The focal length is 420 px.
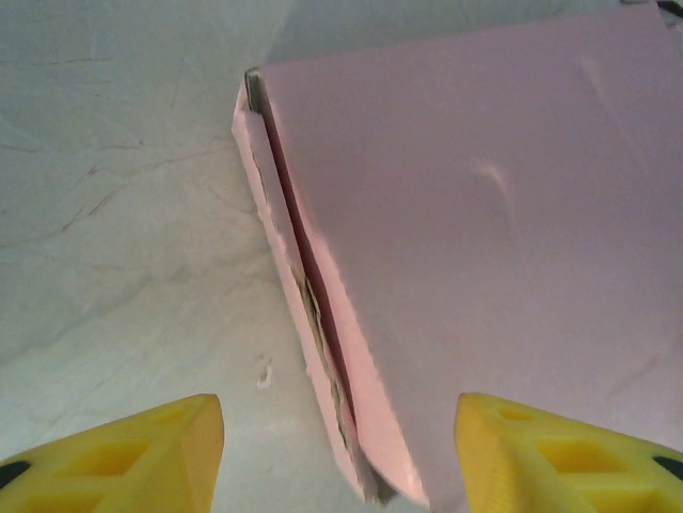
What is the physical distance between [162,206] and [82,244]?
26 millimetres

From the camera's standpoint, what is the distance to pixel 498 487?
0.071 meters

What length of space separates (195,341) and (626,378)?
0.148 metres

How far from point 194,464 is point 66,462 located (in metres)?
0.021

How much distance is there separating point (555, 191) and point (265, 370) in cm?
12.2

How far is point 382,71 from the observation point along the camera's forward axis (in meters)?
0.132

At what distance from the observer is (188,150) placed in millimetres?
137

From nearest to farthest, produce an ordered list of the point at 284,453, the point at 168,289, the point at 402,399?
the point at 402,399
the point at 168,289
the point at 284,453

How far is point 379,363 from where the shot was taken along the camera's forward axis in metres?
0.116

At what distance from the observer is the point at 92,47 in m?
0.123

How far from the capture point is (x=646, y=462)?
6.2cm

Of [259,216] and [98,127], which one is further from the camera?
[259,216]

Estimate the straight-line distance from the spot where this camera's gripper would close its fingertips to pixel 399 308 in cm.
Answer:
3.9

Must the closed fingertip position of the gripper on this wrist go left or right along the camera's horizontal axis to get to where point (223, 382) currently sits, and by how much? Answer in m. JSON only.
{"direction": "left", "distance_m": 0.040}

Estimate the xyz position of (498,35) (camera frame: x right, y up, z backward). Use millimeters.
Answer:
(60, 81, -152)

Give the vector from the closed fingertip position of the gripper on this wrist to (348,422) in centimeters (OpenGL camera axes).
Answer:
(0.3, -1.8, -4.2)

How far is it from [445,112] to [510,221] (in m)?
0.042

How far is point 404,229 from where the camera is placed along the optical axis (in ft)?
0.414

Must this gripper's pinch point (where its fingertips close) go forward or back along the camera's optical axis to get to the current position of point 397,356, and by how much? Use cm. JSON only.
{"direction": "forward", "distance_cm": 2.6}

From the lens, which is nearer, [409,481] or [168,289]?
[409,481]

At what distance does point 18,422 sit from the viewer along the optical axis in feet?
0.401

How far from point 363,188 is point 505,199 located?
0.168 ft

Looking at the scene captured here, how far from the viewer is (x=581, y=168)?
0.153m

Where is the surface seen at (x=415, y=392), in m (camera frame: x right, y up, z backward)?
(0.023, -0.038, -0.118)

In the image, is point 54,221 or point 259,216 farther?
point 259,216

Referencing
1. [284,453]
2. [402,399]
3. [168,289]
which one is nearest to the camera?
[402,399]

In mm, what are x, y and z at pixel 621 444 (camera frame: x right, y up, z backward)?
(46, -30, -67)
